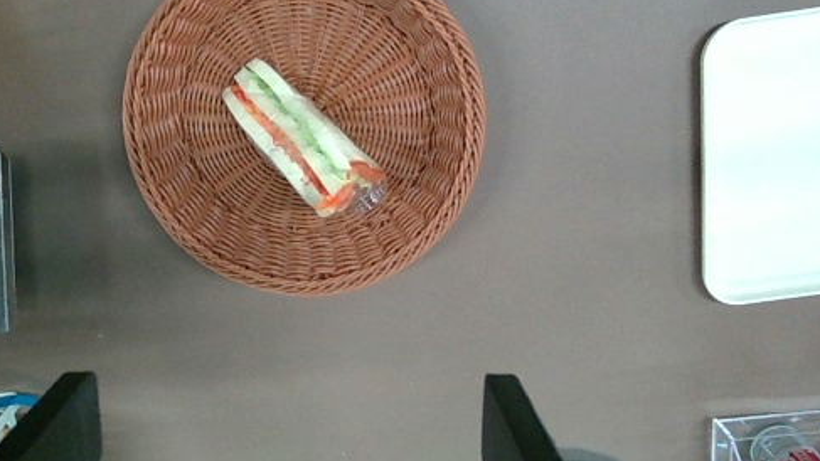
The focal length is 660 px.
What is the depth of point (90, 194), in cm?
60.4
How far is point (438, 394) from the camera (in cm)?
65.4
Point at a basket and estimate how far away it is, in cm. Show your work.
Location: (189, 66)
Edge pixels: (123, 116), (484, 116)
Apparent size = 484 - 123 = 361 px
True size ~ 29.0 cm
Distance from the camera = focal length * true size / apparent size = 660 * 29.0 / 361 = 53.0 cm
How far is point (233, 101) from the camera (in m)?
0.525
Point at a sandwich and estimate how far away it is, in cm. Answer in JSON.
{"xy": [302, 135], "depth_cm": 48.7}
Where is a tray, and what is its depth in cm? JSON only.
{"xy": [793, 148], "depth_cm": 57.6}
